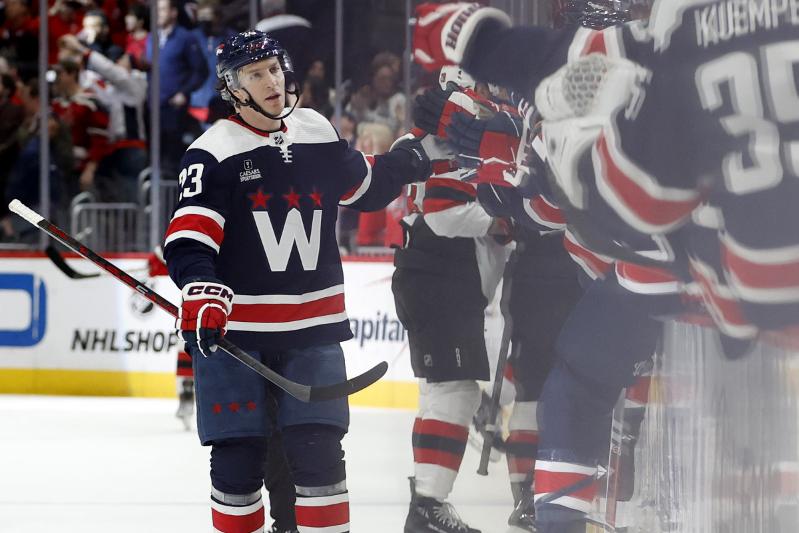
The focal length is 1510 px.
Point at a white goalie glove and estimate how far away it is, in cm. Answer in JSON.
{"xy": [583, 110], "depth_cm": 361.3}
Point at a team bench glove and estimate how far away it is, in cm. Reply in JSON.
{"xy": [490, 147], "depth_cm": 419.3}
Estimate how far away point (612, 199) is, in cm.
357.0
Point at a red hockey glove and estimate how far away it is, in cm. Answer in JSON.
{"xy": [447, 105], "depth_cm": 436.8}
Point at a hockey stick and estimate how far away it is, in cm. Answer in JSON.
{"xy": [222, 344], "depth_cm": 469.6}
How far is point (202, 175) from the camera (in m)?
4.787
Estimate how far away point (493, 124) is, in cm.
417.6
